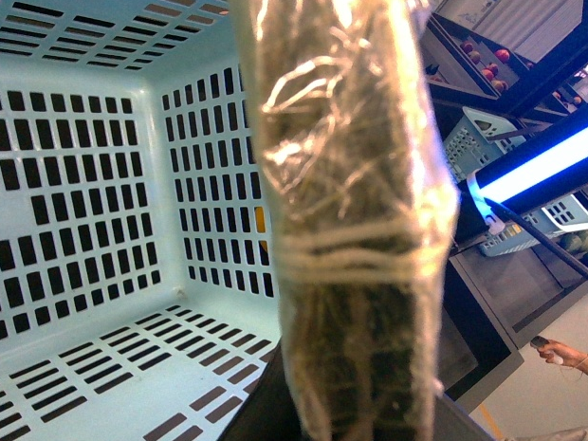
- distance from the surface at (x=257, y=264) to the surface at (x=84, y=232): 13.6 centimetres
- point-to-point distance the surface at (x=523, y=204)–the surface at (x=198, y=179): 26.9 centimetres
- the surface at (x=257, y=264) z-depth: 29.2 centimetres
- distance from the surface at (x=132, y=321) to the surface at (x=235, y=279): 9.3 centimetres
- the surface at (x=84, y=232) distance from lens: 28.9 centimetres
- depth to the surface at (x=105, y=84): 29.3 centimetres
